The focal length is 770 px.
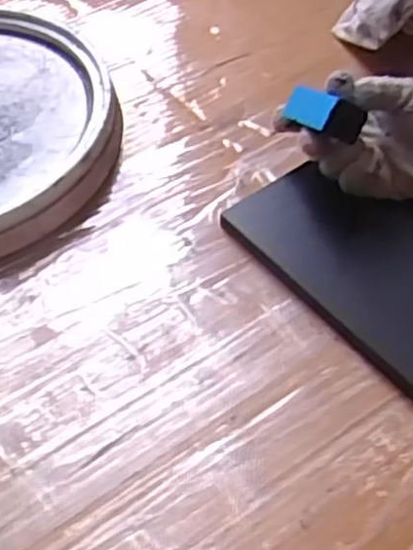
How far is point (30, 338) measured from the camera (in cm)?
52.9

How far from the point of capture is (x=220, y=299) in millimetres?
548

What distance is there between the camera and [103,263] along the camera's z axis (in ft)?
1.87

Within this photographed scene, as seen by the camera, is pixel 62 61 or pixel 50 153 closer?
pixel 50 153

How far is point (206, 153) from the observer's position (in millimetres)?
647

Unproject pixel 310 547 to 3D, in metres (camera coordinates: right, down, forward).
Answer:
(0.058, 0.154, 0.435)

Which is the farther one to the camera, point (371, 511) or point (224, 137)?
point (224, 137)

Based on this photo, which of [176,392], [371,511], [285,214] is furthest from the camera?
[285,214]

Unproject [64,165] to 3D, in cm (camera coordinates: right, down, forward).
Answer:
(-11.3, -8.8, 60.5)

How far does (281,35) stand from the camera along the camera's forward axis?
748 mm

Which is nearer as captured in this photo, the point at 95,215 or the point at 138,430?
the point at 138,430

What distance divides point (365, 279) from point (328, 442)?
0.435 ft

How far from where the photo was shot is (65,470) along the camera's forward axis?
46.7 cm

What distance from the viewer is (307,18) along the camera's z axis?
766 mm

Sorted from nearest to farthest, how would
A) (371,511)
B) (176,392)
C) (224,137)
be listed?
(371,511) → (176,392) → (224,137)

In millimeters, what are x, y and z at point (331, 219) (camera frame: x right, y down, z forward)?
(93, -41, 580)

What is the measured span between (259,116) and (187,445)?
0.32 metres

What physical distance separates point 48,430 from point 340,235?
25.5 centimetres

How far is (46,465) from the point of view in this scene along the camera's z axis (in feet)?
1.54

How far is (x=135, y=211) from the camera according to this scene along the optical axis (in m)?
0.60

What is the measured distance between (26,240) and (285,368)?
219 millimetres
